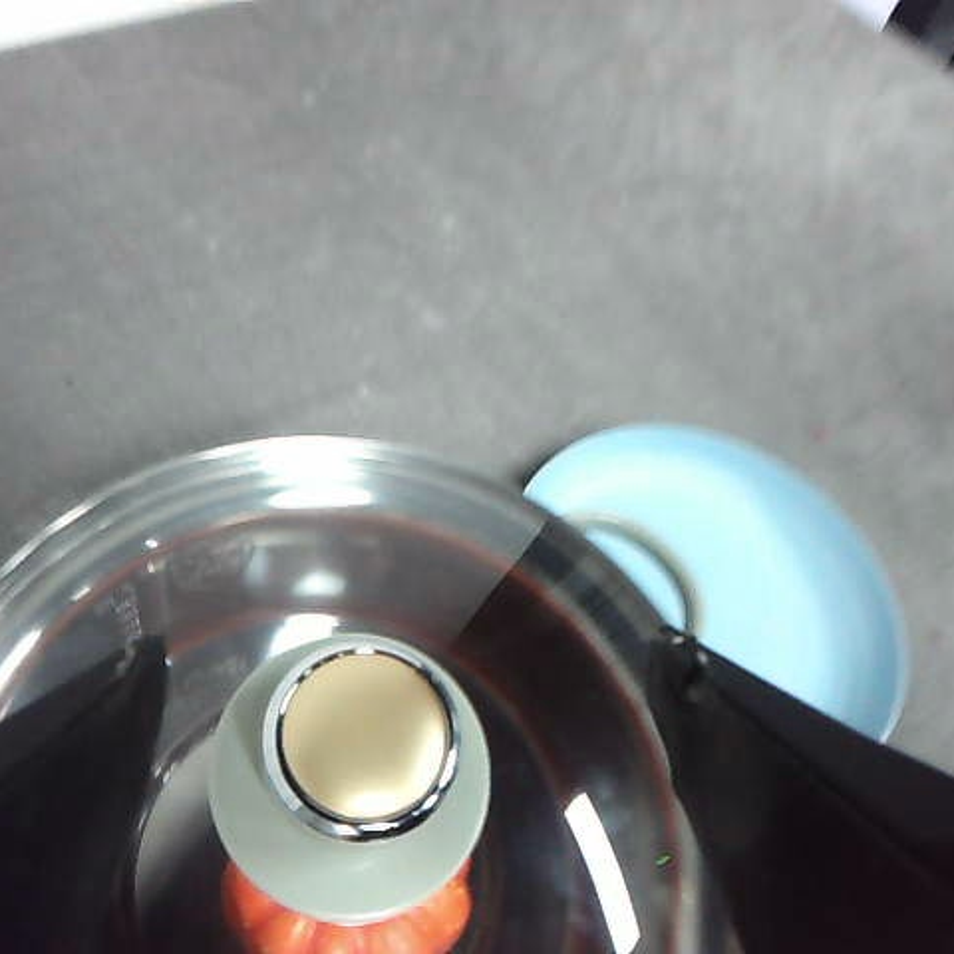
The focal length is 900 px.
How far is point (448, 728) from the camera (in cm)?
21.0
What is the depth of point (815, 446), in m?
0.541
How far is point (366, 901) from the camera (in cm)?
21.1
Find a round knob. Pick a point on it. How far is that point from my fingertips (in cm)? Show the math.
Where the fingertips would meet: pixel (409, 660), depth ≈ 13.3 cm
Round knob: pixel (360, 742), depth ≈ 20.6 cm
Ahead = object depth − fingertip depth = 20.6 − 13.3 = 7.3 cm
Right of the fingertips ≈ -1.1 cm
Down from the fingertips ≈ 3.3 cm
Straight-line distance = √(ahead² + right² + down²) = √(7.3² + (-1.1)² + 3.3²) = 8.1 cm
